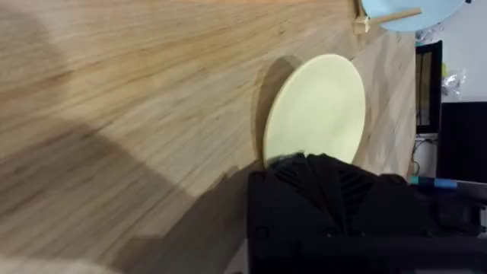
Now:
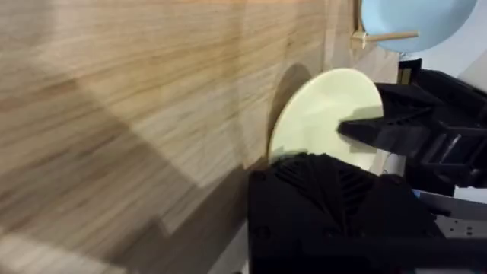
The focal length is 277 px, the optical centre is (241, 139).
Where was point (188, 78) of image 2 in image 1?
[178, 67]
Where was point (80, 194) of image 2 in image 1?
[84, 172]
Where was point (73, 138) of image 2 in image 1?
[74, 122]
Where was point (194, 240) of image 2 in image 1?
[199, 220]
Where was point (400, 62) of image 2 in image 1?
[418, 47]
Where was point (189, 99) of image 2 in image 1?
[181, 87]
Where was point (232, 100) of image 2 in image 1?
[225, 87]
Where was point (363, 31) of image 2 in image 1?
[365, 15]
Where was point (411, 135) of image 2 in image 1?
moved
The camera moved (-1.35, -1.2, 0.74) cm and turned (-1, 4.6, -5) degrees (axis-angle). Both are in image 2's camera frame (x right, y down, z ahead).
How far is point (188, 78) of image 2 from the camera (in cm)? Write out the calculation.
In image 1: (178, 67)
Lens distortion: small
With the camera's turn undone = (178, 67) rotated by (1, -4.6, 5) degrees = (161, 54)
Disparity in x = 161 - 188 = -27 px
Pixels from centre = 161 - 241 = -80 px
Depth = (focal length * move right - pixels from centre * move ahead) / disparity = (277 * (-1.35) - (-80) * 0.74) / (-27) = (-373.95 - (-59.2)) / (-27) = -314.75 / (-27) = 11.7 cm
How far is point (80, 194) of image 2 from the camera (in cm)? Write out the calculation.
In image 1: (84, 172)
Lens distortion: small
With the camera's turn undone = (84, 172) rotated by (1, -4.6, 5) degrees = (51, 153)
Disparity in y = 153 - 194 = -41 px
Pixels from centre = 153 - 139 = 14 px
Depth = (focal length * move down - pixels from centre * move ahead) / disparity = (277 * (-1.2) - 14 * 0.74) / (-41) = (-332.4 - 10.36) / (-41) = -342.76 / (-41) = 8.4 cm
